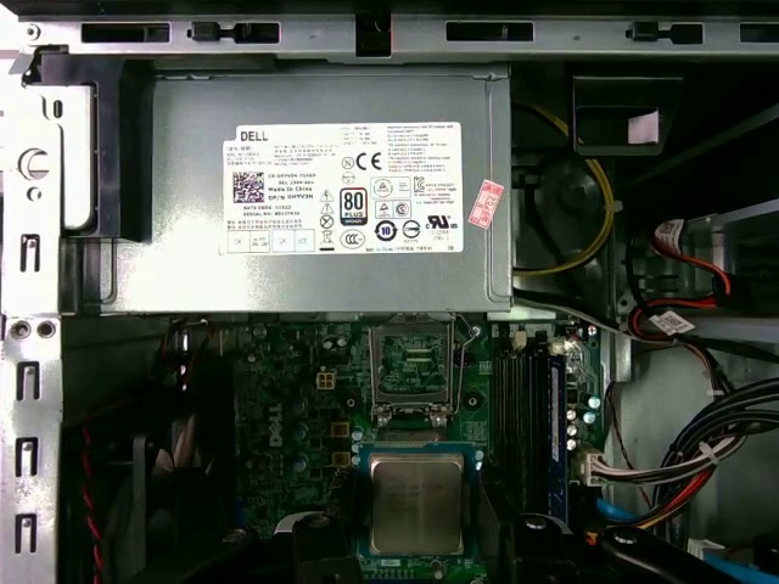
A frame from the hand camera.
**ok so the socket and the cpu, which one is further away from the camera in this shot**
The socket

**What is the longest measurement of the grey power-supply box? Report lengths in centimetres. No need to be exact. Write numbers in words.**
Twelve centimetres

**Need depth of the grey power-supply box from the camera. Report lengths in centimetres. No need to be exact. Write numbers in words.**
Sixteen centimetres

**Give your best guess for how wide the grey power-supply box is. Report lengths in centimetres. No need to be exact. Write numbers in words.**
Eight centimetres

